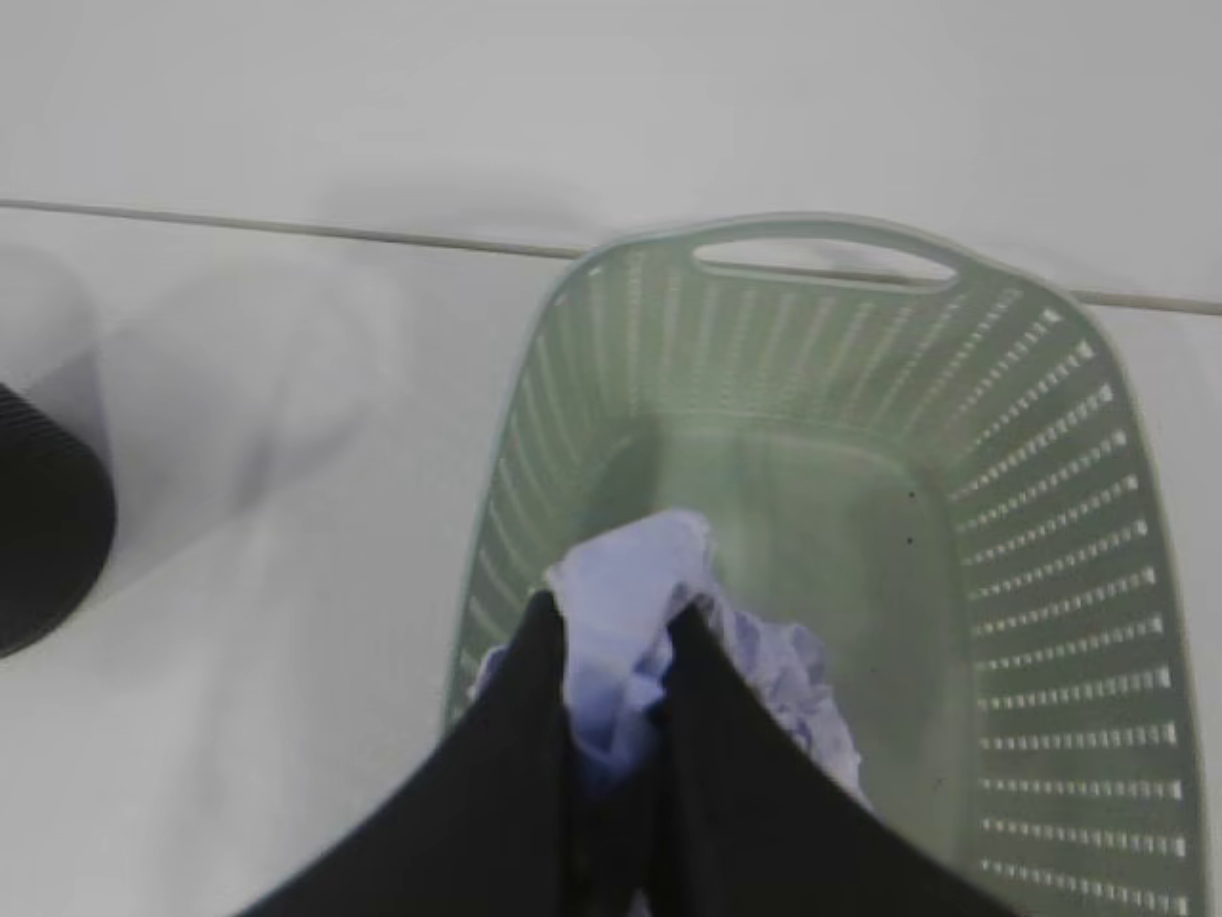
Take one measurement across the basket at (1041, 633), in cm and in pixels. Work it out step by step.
Actual span: about 15.7 cm
Edges: (502, 422), (1182, 640)
Span in pixels = sqrt((1182 - 502)^2 + (640 - 422)^2) = 714 px
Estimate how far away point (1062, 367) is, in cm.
23.1
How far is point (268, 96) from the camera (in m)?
0.348
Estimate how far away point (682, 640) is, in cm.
10.1
